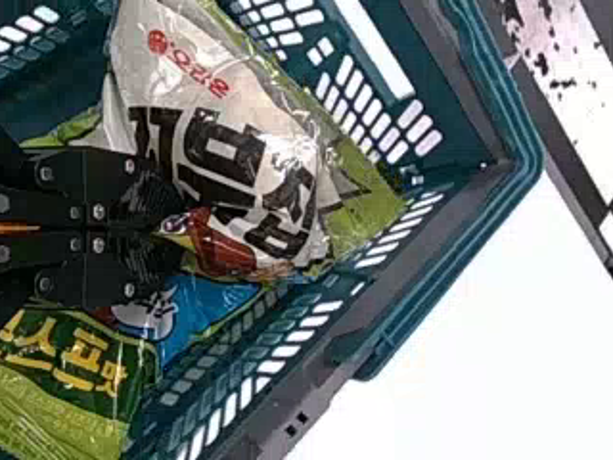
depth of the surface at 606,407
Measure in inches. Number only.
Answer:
17.6
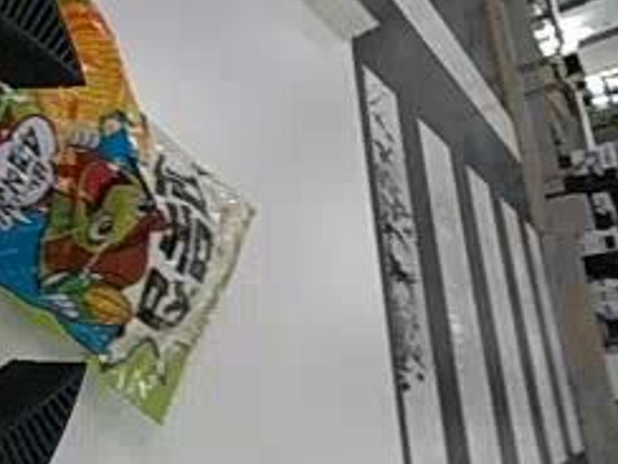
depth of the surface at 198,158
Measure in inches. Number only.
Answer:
16.4
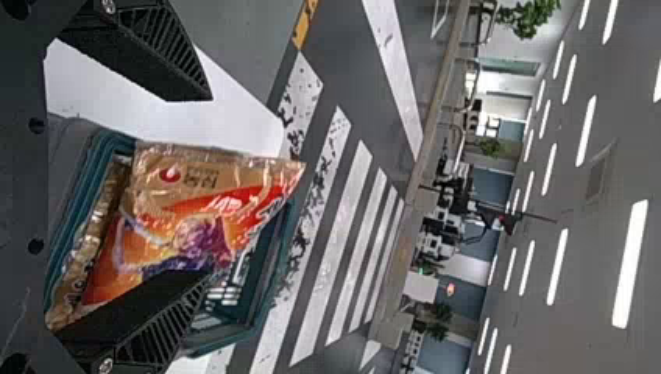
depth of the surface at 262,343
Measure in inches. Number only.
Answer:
98.0
